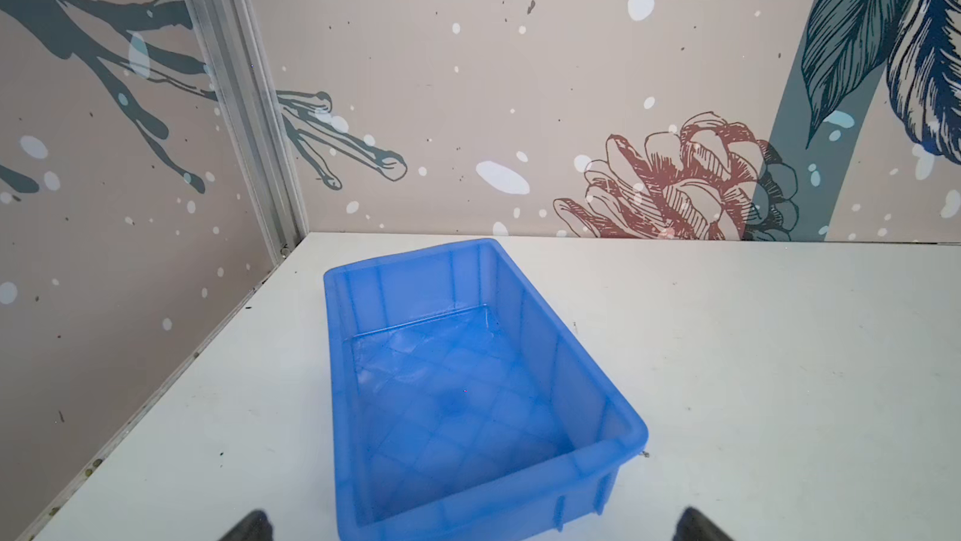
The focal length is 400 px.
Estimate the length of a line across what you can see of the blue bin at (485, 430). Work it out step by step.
Actual span: about 13.1 cm
Opposite edges: (334, 442), (582, 347)
Span in the image = sqrt((582 - 334)^2 + (442 - 347)^2) = 266 px
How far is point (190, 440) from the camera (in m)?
0.254
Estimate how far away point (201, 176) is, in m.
0.398
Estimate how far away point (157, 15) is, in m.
0.343
